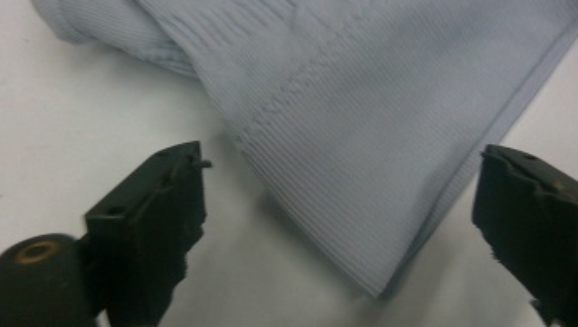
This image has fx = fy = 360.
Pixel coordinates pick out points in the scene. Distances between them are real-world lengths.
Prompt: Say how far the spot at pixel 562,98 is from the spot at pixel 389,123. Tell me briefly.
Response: My estimate is 0.063 m.

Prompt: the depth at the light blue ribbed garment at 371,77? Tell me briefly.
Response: Maybe 0.115 m.

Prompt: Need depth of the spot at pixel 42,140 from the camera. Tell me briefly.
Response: Its depth is about 0.139 m.

